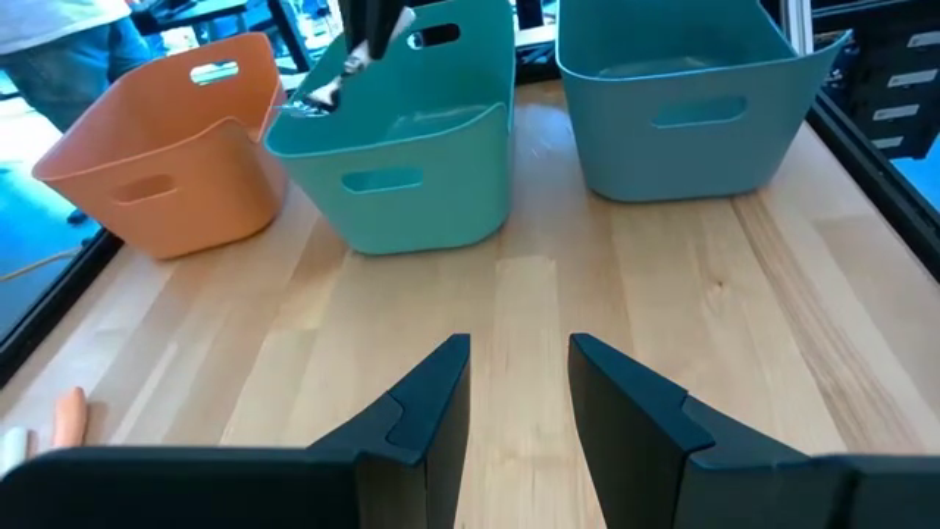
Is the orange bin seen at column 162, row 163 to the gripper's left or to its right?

left

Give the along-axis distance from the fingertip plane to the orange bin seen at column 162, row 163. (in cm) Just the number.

31.2

